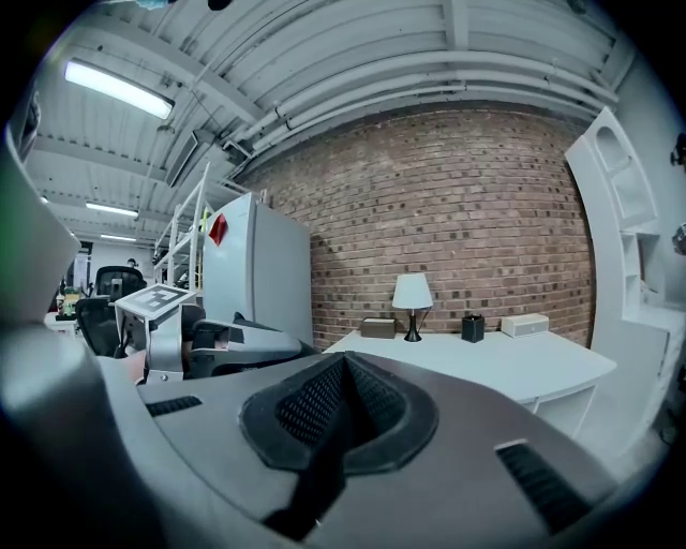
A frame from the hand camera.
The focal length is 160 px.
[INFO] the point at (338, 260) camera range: 118.2 cm
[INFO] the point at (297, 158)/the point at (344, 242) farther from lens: The point at (297, 158)
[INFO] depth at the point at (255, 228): 74.4 cm
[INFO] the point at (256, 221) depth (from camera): 74.9 cm
